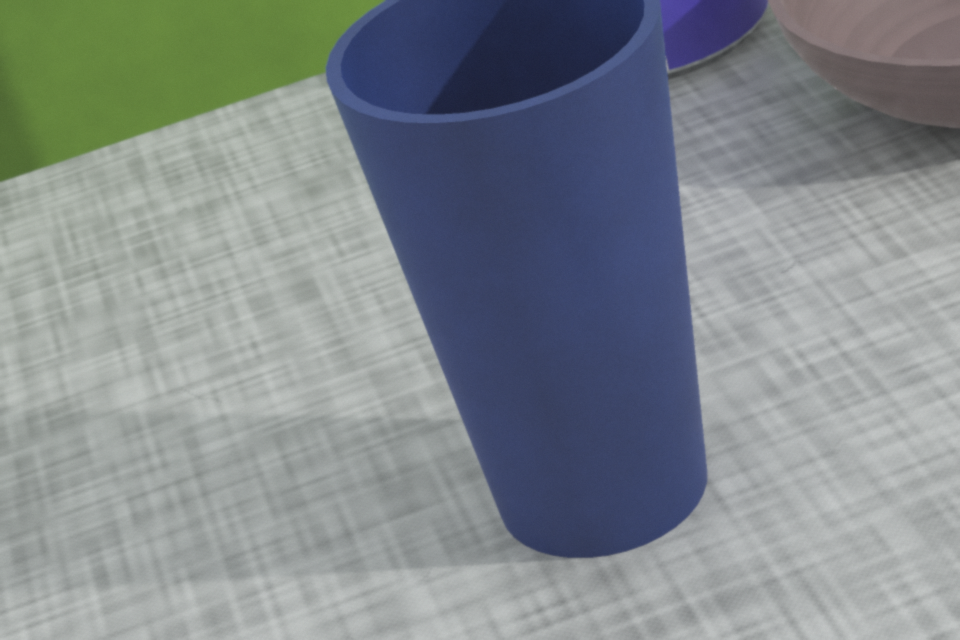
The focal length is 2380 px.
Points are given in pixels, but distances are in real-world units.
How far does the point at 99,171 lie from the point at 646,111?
286mm

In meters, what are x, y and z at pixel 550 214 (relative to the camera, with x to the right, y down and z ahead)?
(0.013, -0.020, 0.445)

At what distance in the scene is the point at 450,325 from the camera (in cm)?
47.0

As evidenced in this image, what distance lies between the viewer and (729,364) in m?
0.546

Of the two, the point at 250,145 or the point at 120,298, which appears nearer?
the point at 120,298

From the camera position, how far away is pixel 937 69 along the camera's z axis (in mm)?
567

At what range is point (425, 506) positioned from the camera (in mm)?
527

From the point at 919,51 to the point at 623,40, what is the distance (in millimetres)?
186

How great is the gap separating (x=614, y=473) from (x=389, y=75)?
3.66 inches

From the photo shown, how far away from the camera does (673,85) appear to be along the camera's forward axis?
662 millimetres

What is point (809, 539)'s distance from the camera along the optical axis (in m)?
0.489

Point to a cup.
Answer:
(541, 249)

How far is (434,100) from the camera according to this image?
490mm

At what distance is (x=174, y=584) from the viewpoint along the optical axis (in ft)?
1.720

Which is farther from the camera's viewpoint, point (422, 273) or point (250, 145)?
point (250, 145)

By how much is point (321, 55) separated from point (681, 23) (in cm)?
30.9

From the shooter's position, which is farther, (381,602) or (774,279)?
(774,279)

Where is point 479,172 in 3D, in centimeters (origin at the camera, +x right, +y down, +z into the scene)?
(0.0, -2.7, 43.8)
